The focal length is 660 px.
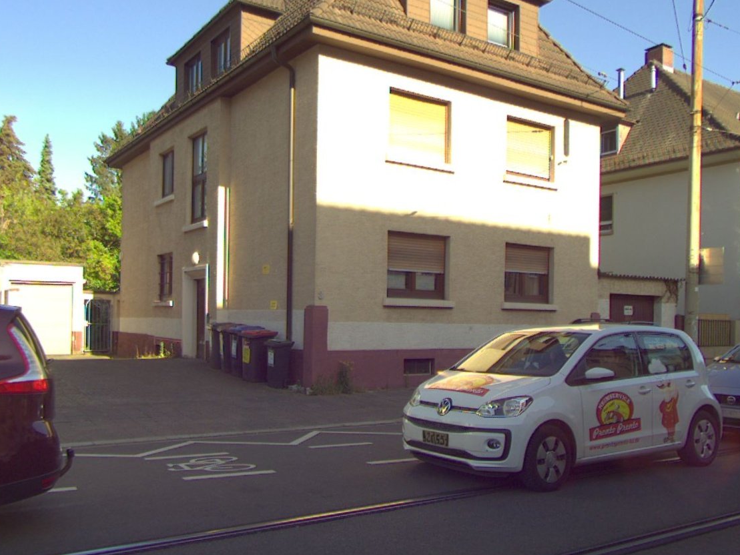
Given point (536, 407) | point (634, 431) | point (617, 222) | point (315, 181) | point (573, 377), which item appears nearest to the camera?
point (536, 407)

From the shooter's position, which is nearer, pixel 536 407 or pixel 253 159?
pixel 536 407

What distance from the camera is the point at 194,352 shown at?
1666 cm

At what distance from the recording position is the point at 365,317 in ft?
45.3

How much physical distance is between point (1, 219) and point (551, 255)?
110 ft

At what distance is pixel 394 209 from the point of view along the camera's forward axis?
14.4m

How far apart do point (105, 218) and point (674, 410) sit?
3832 centimetres

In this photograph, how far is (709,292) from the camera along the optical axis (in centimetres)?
2387

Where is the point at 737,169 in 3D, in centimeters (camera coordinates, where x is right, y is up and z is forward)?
(1173, 331, 2350)

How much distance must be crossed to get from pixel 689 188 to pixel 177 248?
15.0m

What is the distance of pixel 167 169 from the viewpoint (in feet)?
61.8

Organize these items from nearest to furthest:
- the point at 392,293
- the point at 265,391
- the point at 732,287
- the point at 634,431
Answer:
the point at 634,431 → the point at 265,391 → the point at 392,293 → the point at 732,287

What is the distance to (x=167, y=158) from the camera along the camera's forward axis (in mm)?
18990

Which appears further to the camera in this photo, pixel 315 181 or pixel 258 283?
pixel 258 283

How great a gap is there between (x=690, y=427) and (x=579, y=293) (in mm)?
11132

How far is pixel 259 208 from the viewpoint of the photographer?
14717 mm

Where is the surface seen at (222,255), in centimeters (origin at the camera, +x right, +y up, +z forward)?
(-368, 54, 1606)

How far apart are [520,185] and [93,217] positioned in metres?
30.3

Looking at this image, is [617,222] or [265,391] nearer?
[265,391]

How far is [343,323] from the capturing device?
44.2 feet

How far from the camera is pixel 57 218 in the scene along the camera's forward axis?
3532cm

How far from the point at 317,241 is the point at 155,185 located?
864 cm

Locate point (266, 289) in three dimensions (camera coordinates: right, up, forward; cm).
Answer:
(-230, -25, 1438)
